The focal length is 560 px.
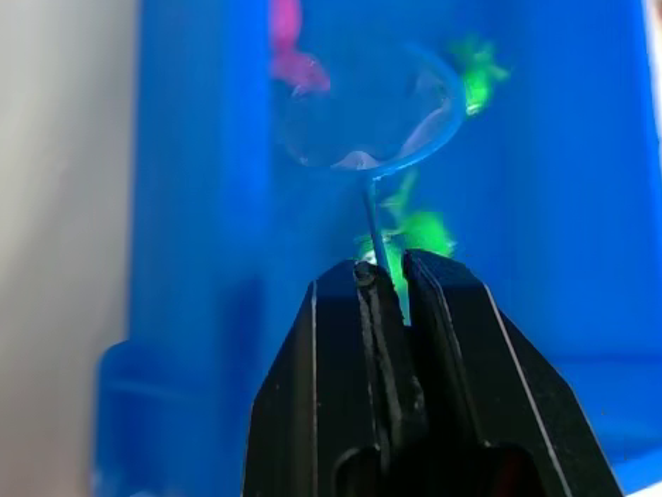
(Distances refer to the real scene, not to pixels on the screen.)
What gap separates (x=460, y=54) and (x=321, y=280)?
0.559 feet

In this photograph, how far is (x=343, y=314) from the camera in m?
0.07

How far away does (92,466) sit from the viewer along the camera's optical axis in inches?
5.24

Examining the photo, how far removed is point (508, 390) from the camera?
0.06m

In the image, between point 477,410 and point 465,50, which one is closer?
point 477,410

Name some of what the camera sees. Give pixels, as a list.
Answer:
- small blue-rimmed hoop net [367, 109]

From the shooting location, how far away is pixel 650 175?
209 mm

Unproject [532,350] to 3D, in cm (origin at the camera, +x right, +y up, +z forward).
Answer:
(2.4, -1.2, 6.6)

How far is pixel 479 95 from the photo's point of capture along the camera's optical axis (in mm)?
222

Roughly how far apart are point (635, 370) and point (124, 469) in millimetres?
184

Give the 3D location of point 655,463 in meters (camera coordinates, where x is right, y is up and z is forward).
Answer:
(0.115, -0.076, 0.193)

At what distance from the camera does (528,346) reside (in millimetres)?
67

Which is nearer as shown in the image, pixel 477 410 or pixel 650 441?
pixel 477 410

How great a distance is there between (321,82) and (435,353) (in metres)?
0.13

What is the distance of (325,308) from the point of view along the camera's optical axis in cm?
7.0

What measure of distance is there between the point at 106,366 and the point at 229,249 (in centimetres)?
6.3

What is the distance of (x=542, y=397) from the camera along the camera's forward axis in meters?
0.06
